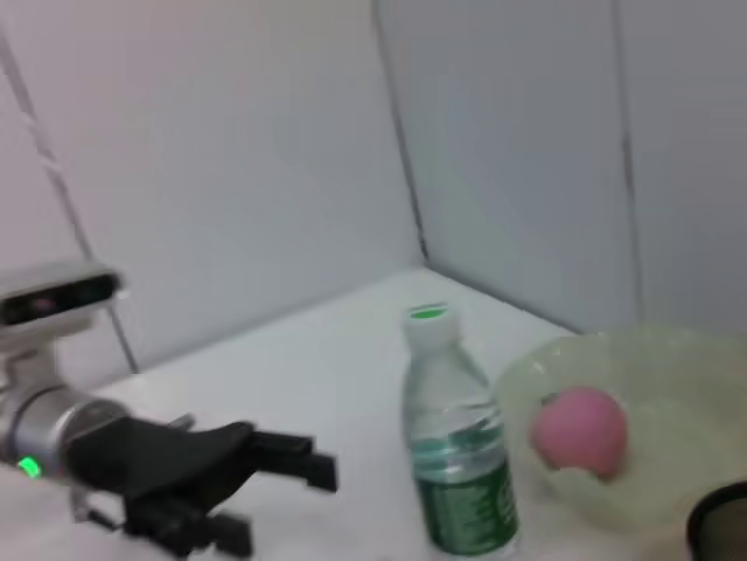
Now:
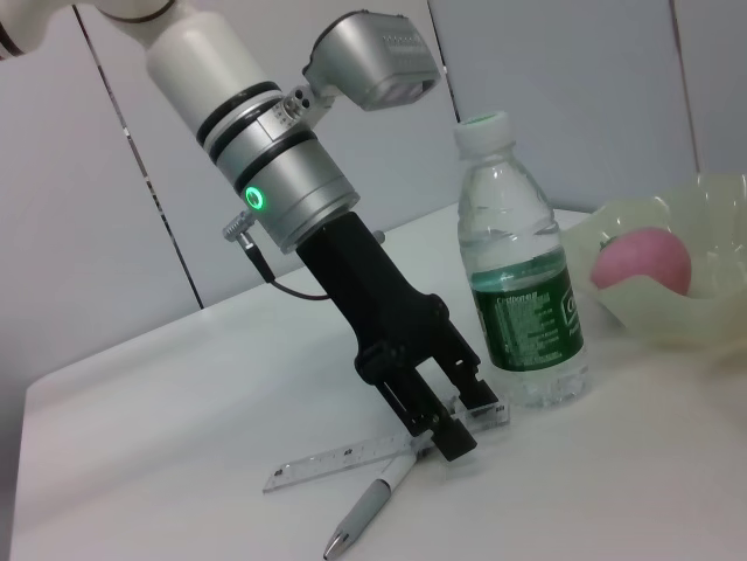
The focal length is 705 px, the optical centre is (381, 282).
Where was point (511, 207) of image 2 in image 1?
[455, 403]
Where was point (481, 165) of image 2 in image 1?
[427, 360]
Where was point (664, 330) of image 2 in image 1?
[596, 511]
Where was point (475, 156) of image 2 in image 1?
[422, 351]
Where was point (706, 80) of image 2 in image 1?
[653, 231]
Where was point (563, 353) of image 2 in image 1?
[497, 542]
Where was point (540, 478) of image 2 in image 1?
out of view
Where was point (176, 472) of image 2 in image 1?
out of view
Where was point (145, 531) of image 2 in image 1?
out of view
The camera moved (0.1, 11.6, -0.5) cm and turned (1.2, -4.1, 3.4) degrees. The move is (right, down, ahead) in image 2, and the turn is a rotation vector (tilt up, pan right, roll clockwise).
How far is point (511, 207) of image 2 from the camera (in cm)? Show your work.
In image 1: (455, 403)
Lens distortion: small
Without the rotation = (455, 403) rotated by (-1.2, 4.1, -3.4) degrees = (514, 413)
Disparity in y = 413 - 207 = 206 px
Pixels from centre = 413 - 282 = 131 px
Depth = (focal length × move down - pixels from centre × move ahead) / disparity = (705 × 11.6 - 131 × (-0.5)) / 206 = (8178 - (-65.5)) / 206 = 8243.5 / 206 = 40.0 cm
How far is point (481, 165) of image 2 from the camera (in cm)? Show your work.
In image 1: (427, 360)
Lens distortion: small
Without the rotation = (427, 360) rotated by (-1.2, 4.1, -3.4) degrees = (483, 371)
Disparity in y = 371 - 165 = 206 px
Pixels from centre = 371 - 282 = 89 px
Depth = (focal length × move down - pixels from centre × move ahead) / disparity = (705 × 11.6 - 89 × (-0.5)) / 206 = (8178 - (-44.5)) / 206 = 8222.5 / 206 = 39.9 cm
